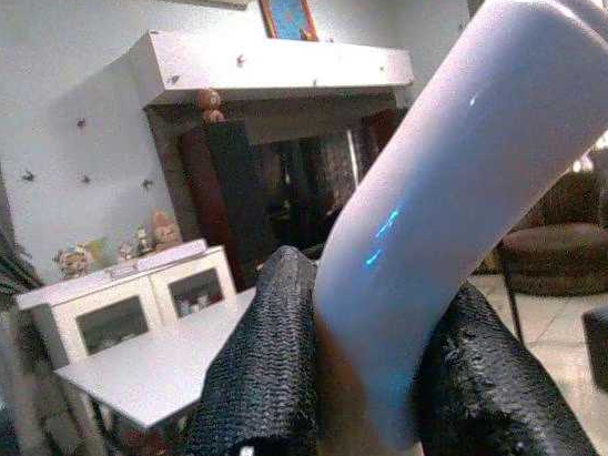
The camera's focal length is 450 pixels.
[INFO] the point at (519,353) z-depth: 6.2 centimetres
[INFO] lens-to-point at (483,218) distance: 6.4 centimetres
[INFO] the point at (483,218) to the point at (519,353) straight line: 2.0 centimetres
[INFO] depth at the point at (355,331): 6.9 centimetres
